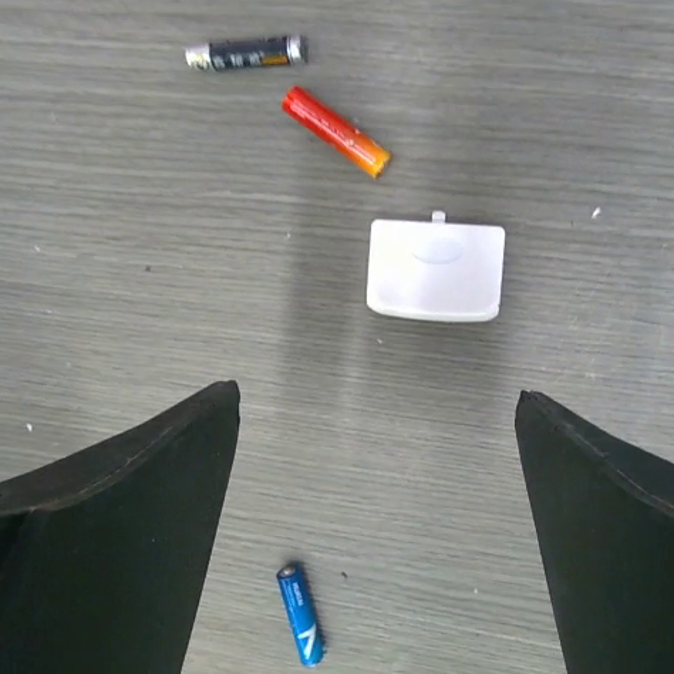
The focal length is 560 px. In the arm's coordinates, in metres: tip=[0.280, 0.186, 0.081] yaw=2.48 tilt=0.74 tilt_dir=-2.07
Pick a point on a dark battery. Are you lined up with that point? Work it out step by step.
Dark battery: at (275, 51)
Going straight down, the gripper lands at: (404, 355)
Offset right in the picture ~ -0.044 m
Offset up in the picture ~ 0.107 m
Picture right, in the arm's axes = (cos(yaw), sin(yaw)) = (cos(2.48), sin(2.48)) = (-0.789, 0.614)
Picture up, in the arm's axes = (-sin(yaw), cos(yaw)) = (-0.614, -0.789)
Move = offset right * picture right + offset up * picture up = -0.044 * (-0.789, 0.614) + 0.107 * (-0.614, -0.789) = (-0.031, -0.111) m
New position = tip + move = (0.280, 0.186) + (-0.031, -0.111) = (0.249, 0.075) m
Length of the move = sqrt((-0.031)**2 + (-0.111)**2) = 0.115 m
Lined up (within 0.02 m)? 0.115 >= 0.02, so no
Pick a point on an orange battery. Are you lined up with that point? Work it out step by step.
Orange battery: at (300, 104)
Going straight down, the gripper lands at: (404, 355)
Offset right in the picture ~ -0.036 m
Offset up in the picture ~ 0.090 m
Picture right, in the arm's axes = (cos(yaw), sin(yaw)) = (cos(2.48), sin(2.48)) = (-0.789, 0.614)
Picture up, in the arm's axes = (-sin(yaw), cos(yaw)) = (-0.614, -0.789)
Move = offset right * picture right + offset up * picture up = -0.036 * (-0.789, 0.614) + 0.090 * (-0.614, -0.789) = (-0.027, -0.093) m
New position = tip + move = (0.280, 0.186) + (-0.027, -0.093) = (0.253, 0.093) m
Length of the move = sqrt((-0.027)**2 + (-0.093)**2) = 0.097 m
Lined up (within 0.02 m)? 0.097 >= 0.02, so no
